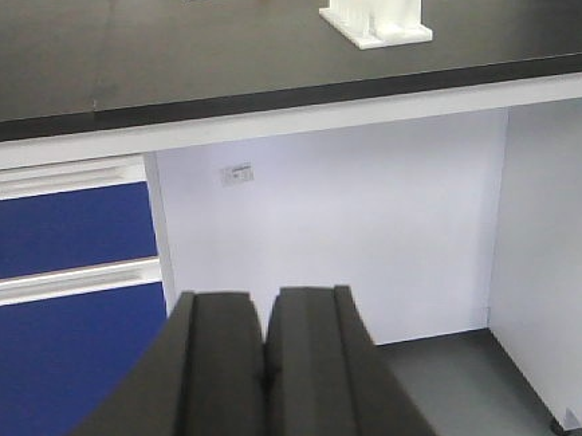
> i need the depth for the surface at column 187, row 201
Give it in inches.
47.3 inches
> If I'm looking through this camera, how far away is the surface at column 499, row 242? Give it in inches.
53.8 inches
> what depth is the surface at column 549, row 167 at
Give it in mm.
1140 millimetres
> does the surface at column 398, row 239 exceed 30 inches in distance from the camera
yes
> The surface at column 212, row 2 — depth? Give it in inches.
45.1 inches
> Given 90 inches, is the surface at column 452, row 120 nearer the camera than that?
yes
